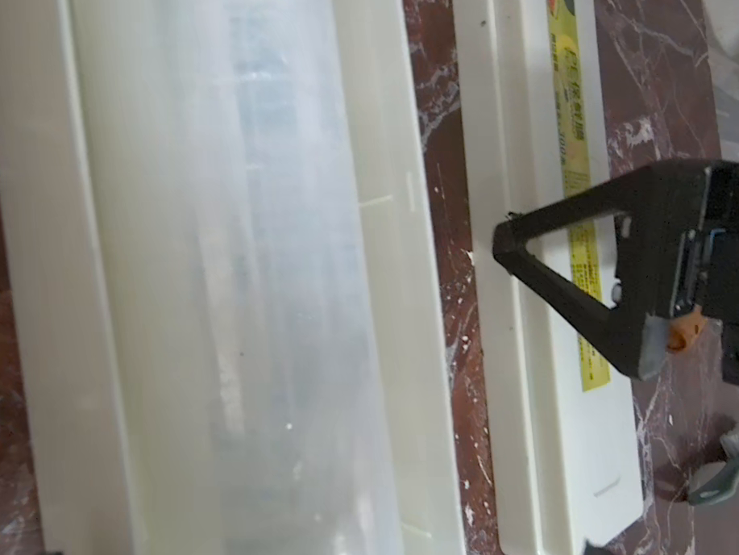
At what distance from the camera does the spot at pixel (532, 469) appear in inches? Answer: roughly 10.0 inches
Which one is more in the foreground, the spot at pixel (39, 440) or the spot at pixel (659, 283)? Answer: the spot at pixel (39, 440)
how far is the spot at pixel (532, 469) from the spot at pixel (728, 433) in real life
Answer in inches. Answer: roughly 13.0 inches
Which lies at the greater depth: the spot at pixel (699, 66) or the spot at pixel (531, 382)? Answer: the spot at pixel (699, 66)
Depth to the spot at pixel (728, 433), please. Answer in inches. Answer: roughly 19.3 inches
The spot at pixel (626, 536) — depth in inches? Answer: roughly 13.7 inches
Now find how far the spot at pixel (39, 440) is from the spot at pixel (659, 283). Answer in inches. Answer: roughly 7.8 inches
